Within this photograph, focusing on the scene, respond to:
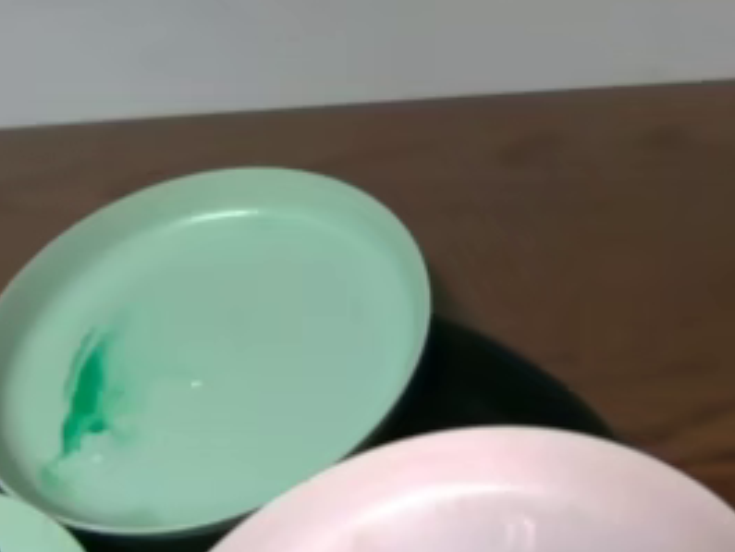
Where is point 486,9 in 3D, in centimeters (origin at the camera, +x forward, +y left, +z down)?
(56.3, -7.6, -16.8)

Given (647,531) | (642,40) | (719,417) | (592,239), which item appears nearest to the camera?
(647,531)

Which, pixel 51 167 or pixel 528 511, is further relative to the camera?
pixel 51 167

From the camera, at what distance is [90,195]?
553mm

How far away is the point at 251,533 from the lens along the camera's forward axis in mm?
279

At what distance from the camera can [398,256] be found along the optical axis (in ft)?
1.217

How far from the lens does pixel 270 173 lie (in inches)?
16.36

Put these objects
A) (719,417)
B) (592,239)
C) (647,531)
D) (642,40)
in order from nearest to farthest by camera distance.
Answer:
(647,531)
(719,417)
(592,239)
(642,40)

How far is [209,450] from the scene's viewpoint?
1.114 feet

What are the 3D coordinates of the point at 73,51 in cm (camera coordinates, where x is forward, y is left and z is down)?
(61.1, 19.4, -15.0)

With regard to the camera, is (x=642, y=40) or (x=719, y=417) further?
(x=642, y=40)

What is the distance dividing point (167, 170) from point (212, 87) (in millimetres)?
79

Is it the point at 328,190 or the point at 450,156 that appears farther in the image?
the point at 450,156

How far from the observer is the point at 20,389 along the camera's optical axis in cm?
36.4

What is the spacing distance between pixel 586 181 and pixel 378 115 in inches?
6.54

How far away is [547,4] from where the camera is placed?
55.7 cm

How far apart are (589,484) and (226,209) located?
0.219 metres

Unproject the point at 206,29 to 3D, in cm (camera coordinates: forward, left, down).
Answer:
(59.1, 10.3, -16.1)

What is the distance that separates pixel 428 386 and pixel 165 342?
113mm

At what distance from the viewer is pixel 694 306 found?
1.277 feet

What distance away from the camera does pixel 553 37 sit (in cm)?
56.9

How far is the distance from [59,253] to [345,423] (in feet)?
0.508

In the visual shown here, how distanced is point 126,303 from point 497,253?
0.580 ft
